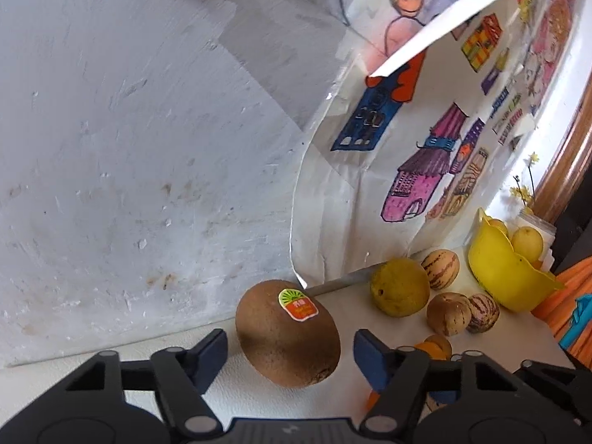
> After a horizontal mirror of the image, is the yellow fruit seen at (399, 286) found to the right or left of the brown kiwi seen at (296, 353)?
left
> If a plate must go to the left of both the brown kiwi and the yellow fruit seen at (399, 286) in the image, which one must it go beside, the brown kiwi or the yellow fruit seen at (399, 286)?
the brown kiwi
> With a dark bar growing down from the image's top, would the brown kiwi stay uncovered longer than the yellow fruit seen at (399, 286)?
yes
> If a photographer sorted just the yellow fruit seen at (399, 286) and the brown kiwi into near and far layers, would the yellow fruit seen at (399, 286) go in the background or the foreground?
the background
